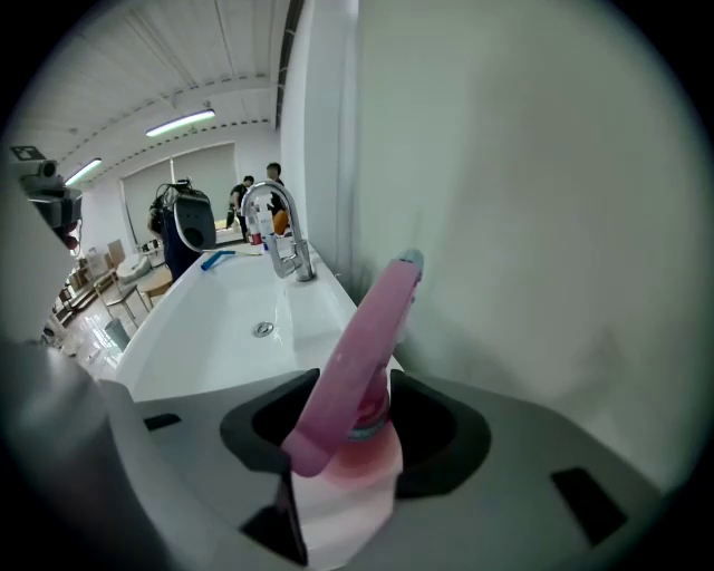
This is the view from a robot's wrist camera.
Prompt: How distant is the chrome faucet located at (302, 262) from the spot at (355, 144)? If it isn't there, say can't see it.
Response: 47.0 cm or so.

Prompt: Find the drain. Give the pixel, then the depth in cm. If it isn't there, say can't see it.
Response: (263, 329), 38.0 cm

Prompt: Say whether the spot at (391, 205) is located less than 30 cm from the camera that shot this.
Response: No.

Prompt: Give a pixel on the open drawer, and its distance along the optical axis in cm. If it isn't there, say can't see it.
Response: can't see it

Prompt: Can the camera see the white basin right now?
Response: Yes.

